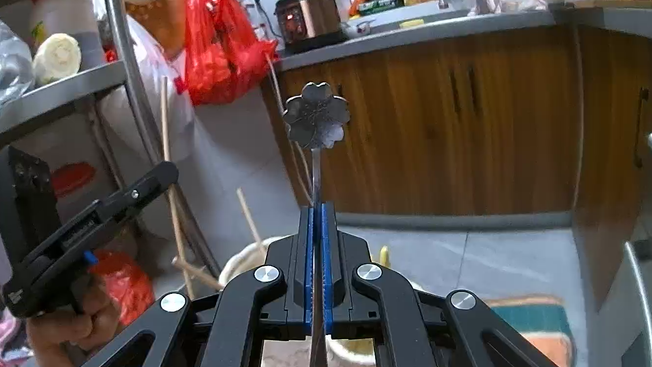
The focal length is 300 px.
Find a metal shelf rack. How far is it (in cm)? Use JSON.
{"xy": [72, 86], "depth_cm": 35.0}
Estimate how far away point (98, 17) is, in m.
0.576
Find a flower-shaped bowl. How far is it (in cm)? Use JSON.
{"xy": [316, 115], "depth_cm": 11.3}
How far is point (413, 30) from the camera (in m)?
0.852
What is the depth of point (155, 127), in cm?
49.1
